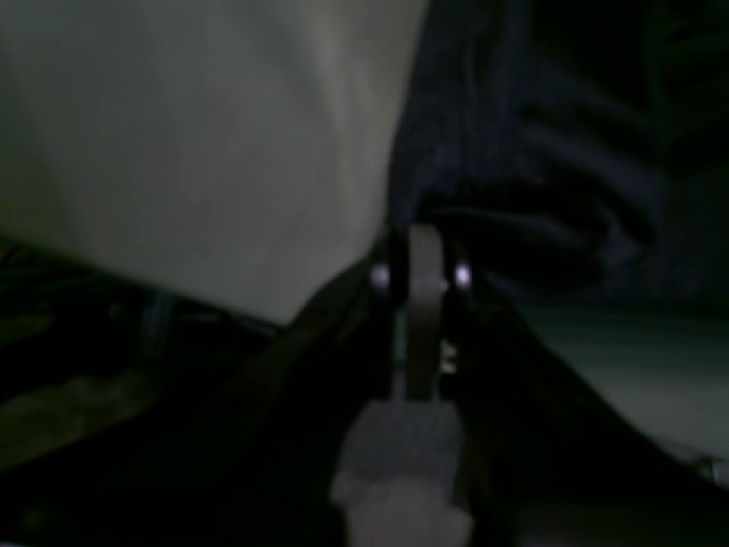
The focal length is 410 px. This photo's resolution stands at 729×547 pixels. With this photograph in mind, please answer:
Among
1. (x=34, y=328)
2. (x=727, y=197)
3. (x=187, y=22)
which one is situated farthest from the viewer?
(x=34, y=328)

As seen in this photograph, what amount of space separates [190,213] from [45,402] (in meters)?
1.199

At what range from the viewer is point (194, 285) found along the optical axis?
196 mm

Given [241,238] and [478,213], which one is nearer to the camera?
[478,213]

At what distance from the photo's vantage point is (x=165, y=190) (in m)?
0.195

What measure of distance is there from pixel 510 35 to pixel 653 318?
0.425 ft

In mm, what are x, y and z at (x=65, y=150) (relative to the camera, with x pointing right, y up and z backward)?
(-134, 56, -202)

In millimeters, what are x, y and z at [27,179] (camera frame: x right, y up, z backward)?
(-154, 43, -206)

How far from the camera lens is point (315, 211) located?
0.601ft

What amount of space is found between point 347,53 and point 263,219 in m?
0.079

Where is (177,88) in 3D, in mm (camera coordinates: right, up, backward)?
(-81, 81, -191)

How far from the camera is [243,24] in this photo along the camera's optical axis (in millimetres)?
183

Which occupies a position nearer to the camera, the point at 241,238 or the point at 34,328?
the point at 241,238

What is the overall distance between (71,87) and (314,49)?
0.112 meters

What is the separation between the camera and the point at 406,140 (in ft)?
0.565

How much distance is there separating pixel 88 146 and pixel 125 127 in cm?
2.0

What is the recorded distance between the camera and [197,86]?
0.620 feet

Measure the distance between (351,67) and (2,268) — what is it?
2.240 feet

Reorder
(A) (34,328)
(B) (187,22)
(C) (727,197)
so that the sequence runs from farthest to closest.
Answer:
(A) (34,328)
(B) (187,22)
(C) (727,197)

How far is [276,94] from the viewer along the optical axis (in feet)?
0.600

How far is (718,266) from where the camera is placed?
146mm

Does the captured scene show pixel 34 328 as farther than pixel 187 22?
Yes

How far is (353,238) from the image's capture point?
0.181m
